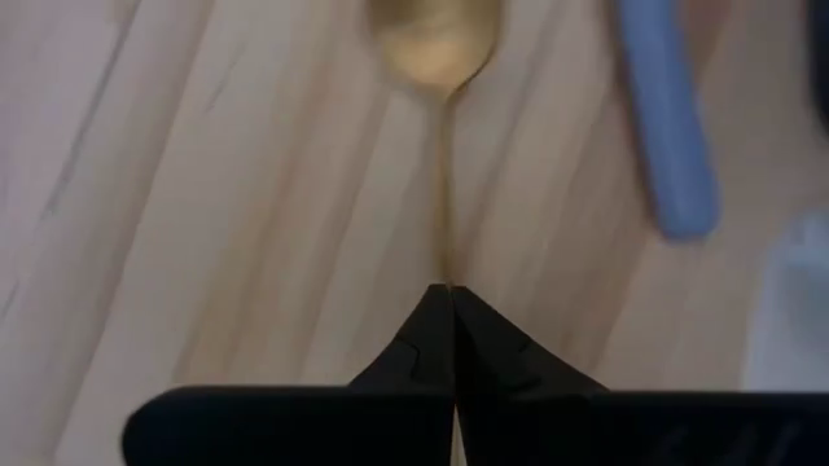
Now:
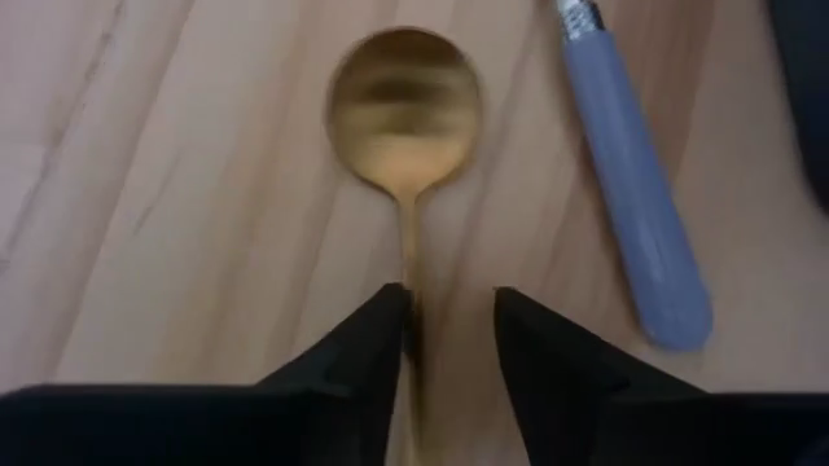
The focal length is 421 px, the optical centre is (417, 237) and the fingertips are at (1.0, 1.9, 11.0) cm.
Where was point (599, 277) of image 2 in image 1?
[621, 177]
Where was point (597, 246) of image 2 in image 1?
[622, 145]
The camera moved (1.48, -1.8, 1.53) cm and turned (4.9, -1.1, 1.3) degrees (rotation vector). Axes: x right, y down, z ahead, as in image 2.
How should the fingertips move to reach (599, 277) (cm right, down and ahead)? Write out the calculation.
Same point in image 1: (621, 177)
Lens distortion: small
With the camera's turn undone = (621, 177) rotated by (-4.9, 1.1, -1.3) degrees = (628, 208)
Disparity in y = 208 − 277 = -69 px
Pixels from centre = 208 − 237 = -29 px
Depth = (focal length × move down − pixels from centre × move ahead) ÷ disparity = (421 × (-1.8) − (-29) × 1.53) ÷ (-69) = (-757.8 − (-44.37)) ÷ (-69) = -713.43 ÷ (-69) = 10.3 cm
Right of the camera = (x − centre x) × depth ÷ focal length = (599 − 417) × 10.3 ÷ 421 = 4.5 cm
Down from the camera = (y − centre y) × depth ÷ focal length = (277 − 237) × 10.3 ÷ 421 = 1.0 cm
Offset = (right, down, depth) − fingertips = (4.5, 1.0, 10.3) − (1.0, 1.9, 11.0) = (3.5, -0.9, -0.7) cm
Between the fingers? maybe
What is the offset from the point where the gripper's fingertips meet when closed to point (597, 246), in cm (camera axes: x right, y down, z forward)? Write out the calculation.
Same point in image 1: (622, 145)
Lens distortion: small
With the camera's turn undone = (622, 145) rotated by (-4.9, 1.1, -1.3) degrees = (627, 177)
Disparity in y = 177 − 246 = -69 px
Pixels from centre = 177 − 237 = -60 px
Depth = (focal length × move down − pixels from centre × move ahead) ÷ disparity = (421 × (-1.8) − (-60) × 1.53) ÷ (-69) = (-757.8 − (-91.8)) ÷ (-69) = -666 ÷ (-69) = 9.7 cm
Right of the camera = (x − centre x) × depth ÷ focal length = (597 − 417) × 9.7 ÷ 421 = 4.1 cm
Down from the camera = (y − centre y) × depth ÷ focal length = (246 − 237) × 9.7 ÷ 421 = 0.2 cm
Offset = (right, down, depth) − fingertips = (4.1, 0.2, 9.7) − (1.0, 1.9, 11.0) = (3.1, -1.7, -1.3) cm
Between the fingers? no
